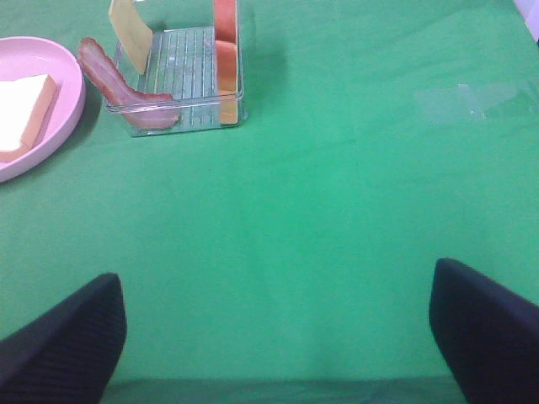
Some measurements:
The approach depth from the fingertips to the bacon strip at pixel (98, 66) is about 304mm.
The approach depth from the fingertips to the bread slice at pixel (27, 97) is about 350mm.
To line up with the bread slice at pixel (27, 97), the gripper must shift left.
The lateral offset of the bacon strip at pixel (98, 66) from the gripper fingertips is 150mm left.
